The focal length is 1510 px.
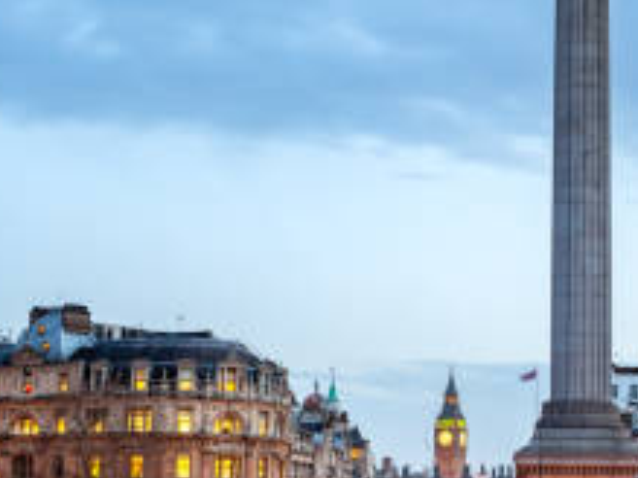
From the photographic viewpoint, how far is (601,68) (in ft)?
191

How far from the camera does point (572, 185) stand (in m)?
57.5

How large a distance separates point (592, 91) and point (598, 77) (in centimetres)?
65

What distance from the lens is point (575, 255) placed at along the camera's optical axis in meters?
57.2

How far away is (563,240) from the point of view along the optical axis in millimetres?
57455

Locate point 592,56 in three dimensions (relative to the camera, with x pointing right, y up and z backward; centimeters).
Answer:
(1064, 708, -5814)

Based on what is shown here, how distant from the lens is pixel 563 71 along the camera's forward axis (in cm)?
5828

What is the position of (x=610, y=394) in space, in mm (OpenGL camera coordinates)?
(10994, -5879, -56135)

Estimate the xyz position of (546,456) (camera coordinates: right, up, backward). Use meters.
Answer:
(8.13, -7.77, -53.39)

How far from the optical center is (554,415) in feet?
183

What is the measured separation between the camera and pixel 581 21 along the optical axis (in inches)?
2305

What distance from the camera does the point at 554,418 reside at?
55.6 m

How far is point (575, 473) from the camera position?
53.6 meters
